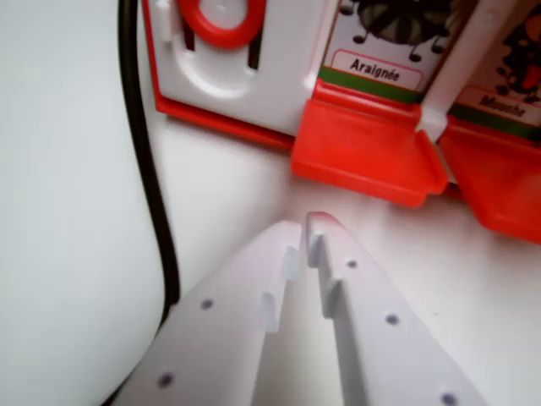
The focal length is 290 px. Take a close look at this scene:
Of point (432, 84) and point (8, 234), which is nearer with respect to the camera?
point (432, 84)

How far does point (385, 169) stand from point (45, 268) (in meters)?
0.10

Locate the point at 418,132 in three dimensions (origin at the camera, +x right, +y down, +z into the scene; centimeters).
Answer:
(3.3, -1.4, 6.7)

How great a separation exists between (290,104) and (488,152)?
0.05m

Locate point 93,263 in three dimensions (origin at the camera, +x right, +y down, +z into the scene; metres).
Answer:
(-0.057, 0.022, 0.093)

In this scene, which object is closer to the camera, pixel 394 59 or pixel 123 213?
pixel 394 59

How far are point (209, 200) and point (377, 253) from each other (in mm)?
54

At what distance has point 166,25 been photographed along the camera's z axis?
63 millimetres

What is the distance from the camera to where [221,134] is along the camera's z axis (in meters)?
0.09

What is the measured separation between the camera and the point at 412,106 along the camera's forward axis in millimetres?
70

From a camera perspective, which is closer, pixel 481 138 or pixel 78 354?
pixel 481 138

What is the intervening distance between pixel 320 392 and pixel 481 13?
0.10 meters

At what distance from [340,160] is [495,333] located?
82 mm

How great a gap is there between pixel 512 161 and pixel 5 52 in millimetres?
151

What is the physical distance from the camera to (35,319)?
0.306 ft

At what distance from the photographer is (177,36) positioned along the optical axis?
70 millimetres

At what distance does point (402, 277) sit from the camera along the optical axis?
8.9cm

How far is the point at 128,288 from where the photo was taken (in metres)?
0.09

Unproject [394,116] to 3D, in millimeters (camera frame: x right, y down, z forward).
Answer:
(28, -18, 69)

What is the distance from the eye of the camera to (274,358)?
0.295 feet

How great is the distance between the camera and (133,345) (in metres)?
0.09
